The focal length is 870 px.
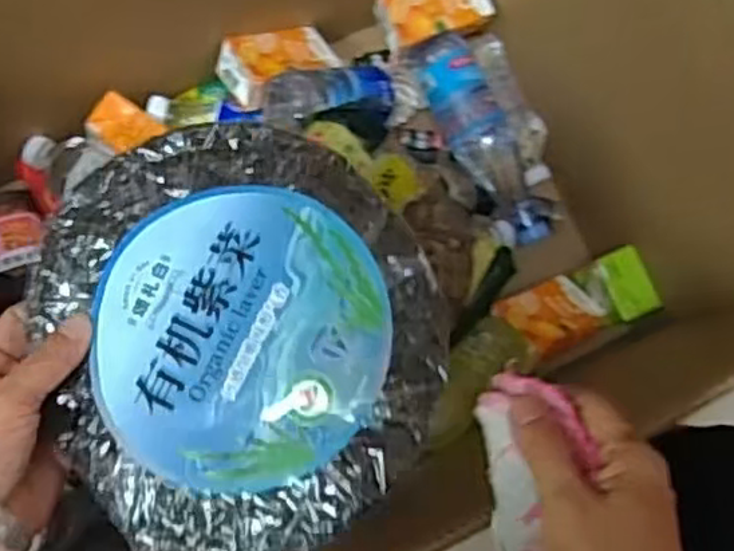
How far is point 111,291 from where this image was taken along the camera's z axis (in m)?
0.414

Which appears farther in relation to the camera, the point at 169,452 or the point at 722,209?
the point at 722,209

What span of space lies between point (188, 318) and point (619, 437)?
20.2cm

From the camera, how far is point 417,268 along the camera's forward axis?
1.362 ft

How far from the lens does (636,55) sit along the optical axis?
2.302 feet

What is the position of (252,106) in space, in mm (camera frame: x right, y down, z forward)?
(-112, -164, 839)

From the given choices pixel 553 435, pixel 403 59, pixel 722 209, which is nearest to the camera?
pixel 553 435

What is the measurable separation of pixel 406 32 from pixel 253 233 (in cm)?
53.3

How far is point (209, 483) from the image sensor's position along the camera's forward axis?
38.8 cm

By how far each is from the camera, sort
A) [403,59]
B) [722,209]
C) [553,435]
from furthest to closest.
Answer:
[403,59], [722,209], [553,435]

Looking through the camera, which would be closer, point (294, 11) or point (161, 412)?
point (161, 412)

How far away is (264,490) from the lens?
387 millimetres

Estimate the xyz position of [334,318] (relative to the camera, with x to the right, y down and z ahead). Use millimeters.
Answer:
(-15, 20, 403)

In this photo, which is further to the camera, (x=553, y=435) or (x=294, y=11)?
(x=294, y=11)

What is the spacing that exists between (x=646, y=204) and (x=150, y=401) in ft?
1.784

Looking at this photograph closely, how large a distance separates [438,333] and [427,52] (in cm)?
55.7

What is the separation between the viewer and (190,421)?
39.4 centimetres

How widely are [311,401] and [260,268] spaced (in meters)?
0.067

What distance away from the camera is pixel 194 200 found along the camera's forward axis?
424 mm

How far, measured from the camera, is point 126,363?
40.4cm

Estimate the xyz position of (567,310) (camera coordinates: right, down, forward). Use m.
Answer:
(0.201, 0.035, 0.879)

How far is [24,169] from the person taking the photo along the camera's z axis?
2.708 feet

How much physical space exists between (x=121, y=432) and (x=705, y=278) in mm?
549
